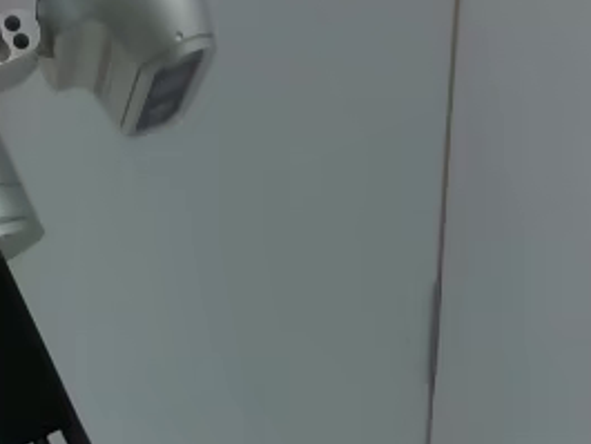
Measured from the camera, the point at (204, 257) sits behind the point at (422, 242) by 0.107 m.
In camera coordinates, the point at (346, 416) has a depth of 0.711 m.
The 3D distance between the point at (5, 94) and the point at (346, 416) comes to 0.372 m.
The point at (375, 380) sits 0.698 m from the camera.
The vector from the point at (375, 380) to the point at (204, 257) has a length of 0.146 m.
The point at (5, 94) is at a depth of 0.935 m.
